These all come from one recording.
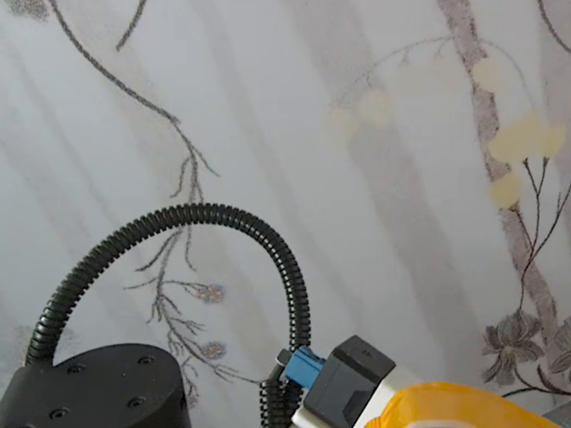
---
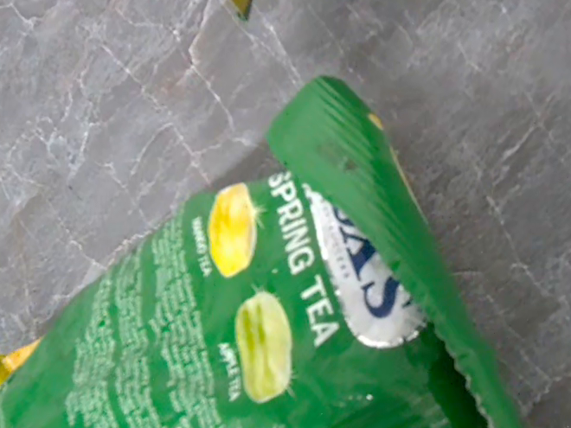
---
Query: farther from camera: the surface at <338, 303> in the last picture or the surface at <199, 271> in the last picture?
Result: The surface at <199, 271> in the last picture.
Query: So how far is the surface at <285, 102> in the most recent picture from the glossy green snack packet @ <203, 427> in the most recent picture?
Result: 2.8 inches.
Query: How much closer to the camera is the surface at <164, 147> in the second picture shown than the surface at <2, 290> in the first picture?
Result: 17.9 inches.
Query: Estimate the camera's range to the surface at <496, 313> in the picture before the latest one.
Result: 26.2 inches.
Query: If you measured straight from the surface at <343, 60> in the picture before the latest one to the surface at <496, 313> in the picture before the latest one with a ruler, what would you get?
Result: 12.8 inches.
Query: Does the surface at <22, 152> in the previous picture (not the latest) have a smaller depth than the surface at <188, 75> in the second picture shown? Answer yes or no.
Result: No.
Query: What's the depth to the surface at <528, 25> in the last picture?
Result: 4.4 inches.
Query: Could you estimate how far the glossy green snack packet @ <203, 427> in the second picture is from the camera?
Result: 4.5 inches.
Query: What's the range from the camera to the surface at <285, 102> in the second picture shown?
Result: 5.9 inches.
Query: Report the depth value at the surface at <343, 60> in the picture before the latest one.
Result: 22.2 inches.
